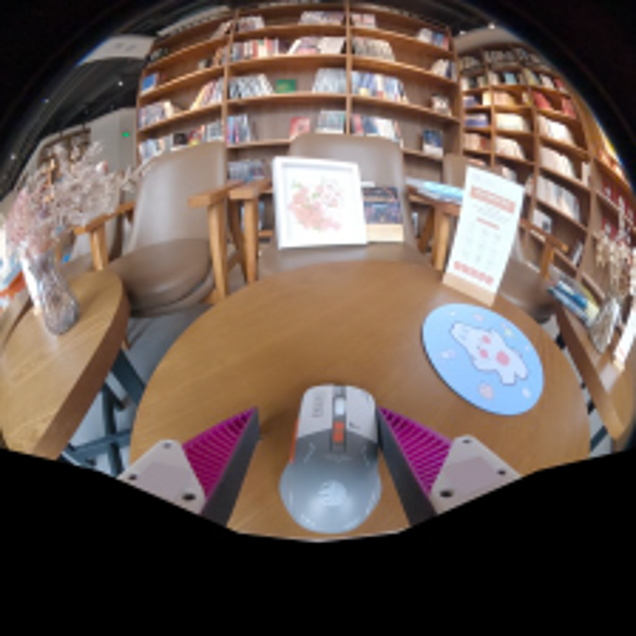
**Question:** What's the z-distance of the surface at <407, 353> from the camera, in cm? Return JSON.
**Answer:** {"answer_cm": 26.9}

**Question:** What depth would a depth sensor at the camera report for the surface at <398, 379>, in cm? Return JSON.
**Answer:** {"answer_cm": 24.0}

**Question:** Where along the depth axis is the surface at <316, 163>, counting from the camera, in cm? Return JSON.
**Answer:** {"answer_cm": 66.4}

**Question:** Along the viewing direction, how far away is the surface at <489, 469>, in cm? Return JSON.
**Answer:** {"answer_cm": 6.5}

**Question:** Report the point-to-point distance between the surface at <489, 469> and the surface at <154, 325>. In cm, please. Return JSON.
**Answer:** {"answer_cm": 137.7}

